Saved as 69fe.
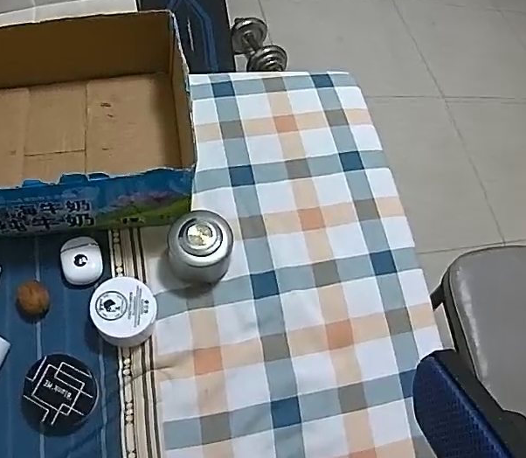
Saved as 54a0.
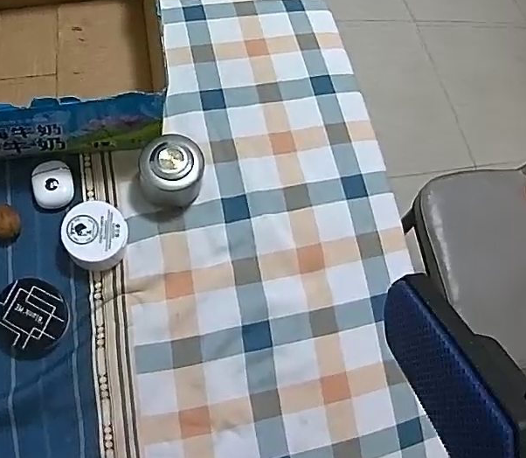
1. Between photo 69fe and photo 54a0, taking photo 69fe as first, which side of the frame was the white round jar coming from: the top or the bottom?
the bottom
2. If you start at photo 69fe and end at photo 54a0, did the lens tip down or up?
down
